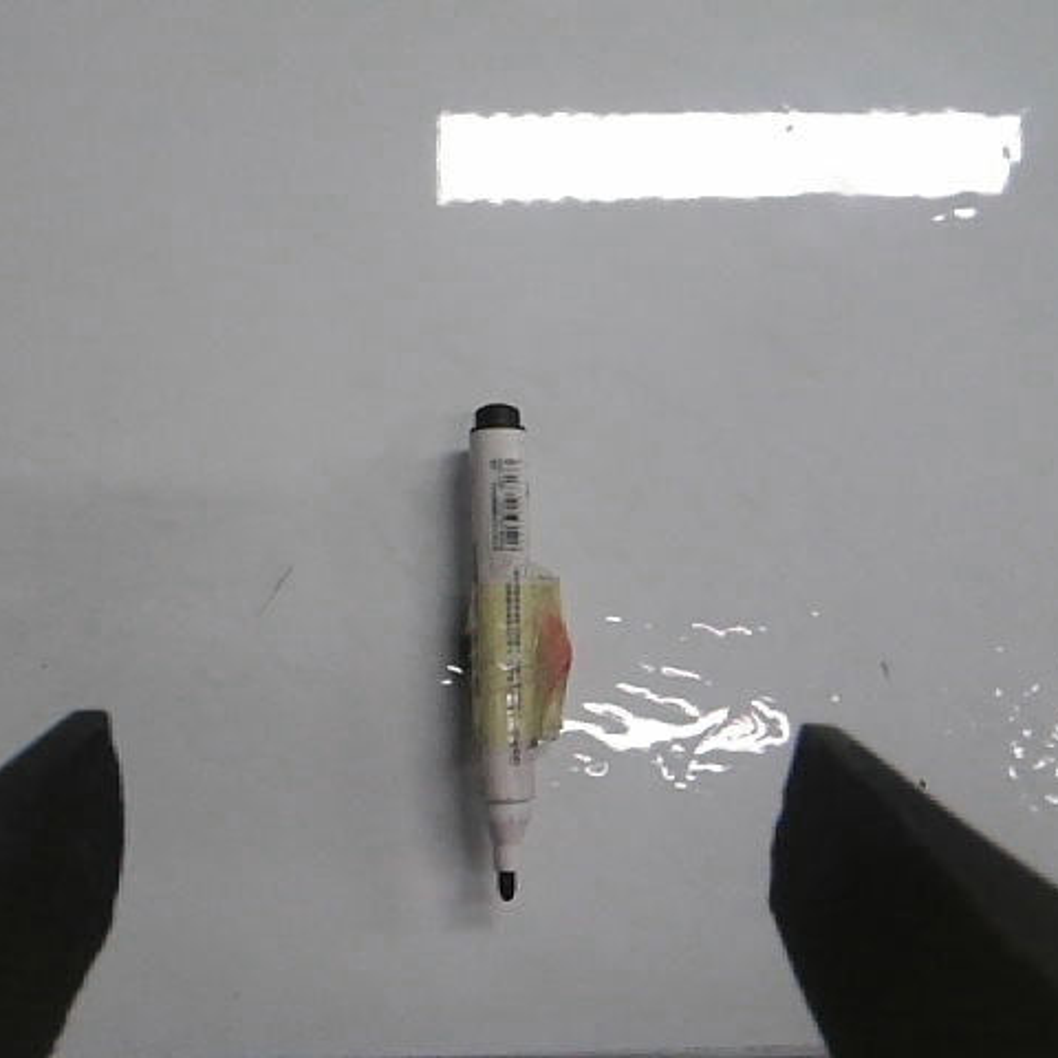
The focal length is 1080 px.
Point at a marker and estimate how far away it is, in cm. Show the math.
Pixel: (521, 633)
Edges: (518, 412), (522, 833)
Apparent size = √((522 − 518)² + (833 − 412)²) = 421 px
Physical size ≈ 11.1 cm
Distance from the camera = focal length × physical size / apparent size = 1080 × 11.1 / 421 = 28.5 cm
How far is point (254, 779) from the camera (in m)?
0.304
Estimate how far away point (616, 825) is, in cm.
31.0
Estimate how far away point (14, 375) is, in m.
0.314
